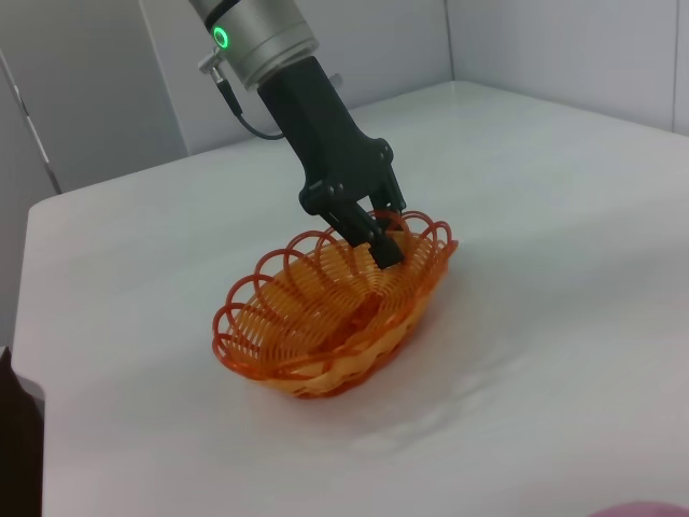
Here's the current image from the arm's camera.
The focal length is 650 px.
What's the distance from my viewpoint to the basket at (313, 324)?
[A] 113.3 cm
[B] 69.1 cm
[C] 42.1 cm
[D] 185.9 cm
[C]

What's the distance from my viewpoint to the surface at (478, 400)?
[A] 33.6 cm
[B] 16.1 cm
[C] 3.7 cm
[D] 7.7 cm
[A]

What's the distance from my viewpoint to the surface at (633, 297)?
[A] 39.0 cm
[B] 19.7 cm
[A]

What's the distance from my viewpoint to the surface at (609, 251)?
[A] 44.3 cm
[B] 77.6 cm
[A]

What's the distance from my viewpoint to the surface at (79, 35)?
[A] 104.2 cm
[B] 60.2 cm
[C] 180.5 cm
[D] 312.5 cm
[A]

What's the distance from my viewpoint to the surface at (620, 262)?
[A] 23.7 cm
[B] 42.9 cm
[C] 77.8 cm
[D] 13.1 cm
[B]

